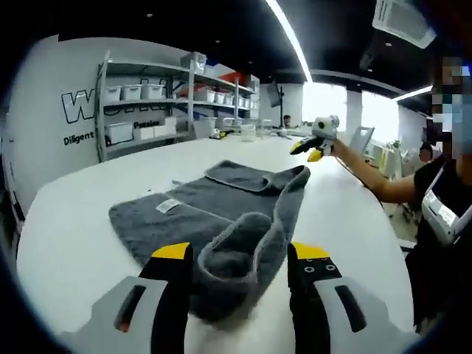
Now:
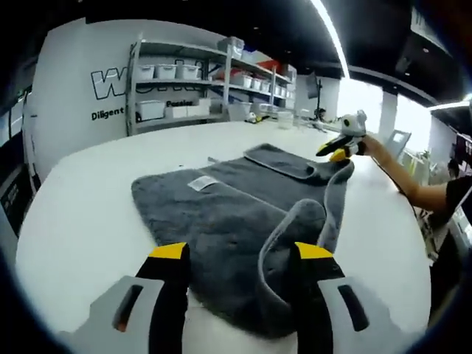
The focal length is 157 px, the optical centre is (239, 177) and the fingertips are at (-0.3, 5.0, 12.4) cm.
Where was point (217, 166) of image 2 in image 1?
[181, 188]
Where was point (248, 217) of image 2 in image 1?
[206, 230]
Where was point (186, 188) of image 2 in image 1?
[155, 211]
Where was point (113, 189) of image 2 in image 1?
[93, 217]
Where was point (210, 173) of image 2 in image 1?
[174, 196]
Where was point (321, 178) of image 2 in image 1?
[276, 188]
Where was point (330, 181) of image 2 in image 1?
[284, 190]
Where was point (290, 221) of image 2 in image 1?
[232, 231]
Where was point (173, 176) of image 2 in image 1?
[143, 201]
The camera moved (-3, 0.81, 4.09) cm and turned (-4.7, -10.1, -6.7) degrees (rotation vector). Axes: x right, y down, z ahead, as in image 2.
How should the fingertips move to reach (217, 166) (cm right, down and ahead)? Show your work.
Match in image 1: (181, 188)
Lens distortion: small
Corrected for the turn = (181, 188) rotated by (4.7, 10.1, 6.7) degrees = (211, 170)
Disparity in x = 211 - 217 = -6 px, too small to triangulate
Depth ≈ 36.1 cm
Right of the camera ≈ -4.9 cm
Down from the camera ≈ -2.5 cm
From the fingertips = (right, down, depth) - fingertips = (-4.9, -2.5, 36.1) - (-0.3, 5.0, 12.4) = (-4.6, -7.5, 23.7) cm
Between the fingers? no
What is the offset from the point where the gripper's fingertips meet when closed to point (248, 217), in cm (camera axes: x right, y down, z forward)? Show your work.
Match in image 1: (206, 230)
Lens distortion: too large to triangulate
Depth ≈ 20.3 cm
Right of the camera ≈ 1.3 cm
Down from the camera ≈ 5.3 cm
From the fingertips = (right, down, depth) - fingertips = (1.3, 5.3, 20.3) - (-0.3, 5.0, 12.4) = (1.6, 0.3, 7.9) cm
Between the fingers? no
